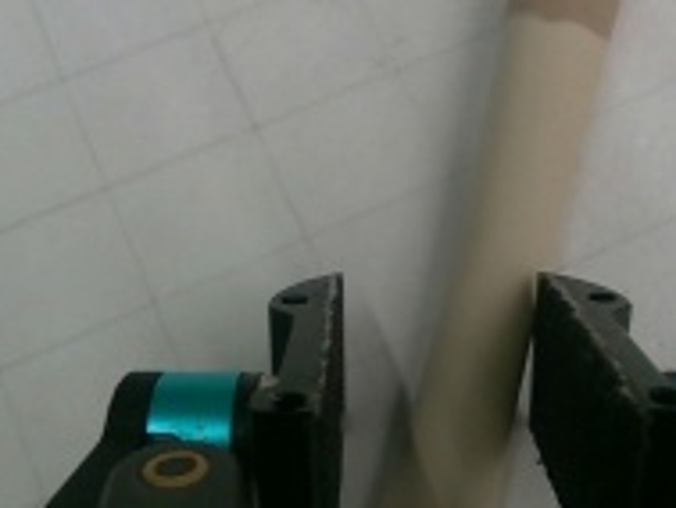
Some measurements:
Which is the closer of the two, pixel (255, 194) or pixel (674, 416)? Format: JSON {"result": "pixel (674, 416)"}
pixel (513, 273) or pixel (509, 44) nearer to camera
Format: JSON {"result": "pixel (513, 273)"}
What depth does the camera see the utensil @ (534, 155) at, in cm? Format: JSON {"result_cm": 11.7}
